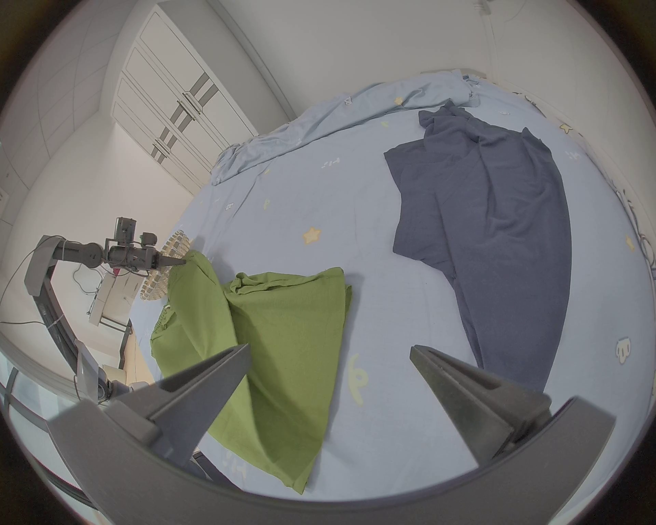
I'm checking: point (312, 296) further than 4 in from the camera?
Yep

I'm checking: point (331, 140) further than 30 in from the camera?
Nope

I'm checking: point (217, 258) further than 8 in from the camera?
Yep

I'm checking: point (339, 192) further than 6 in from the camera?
Yep

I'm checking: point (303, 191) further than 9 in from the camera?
Yep

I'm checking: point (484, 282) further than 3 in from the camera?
Yep

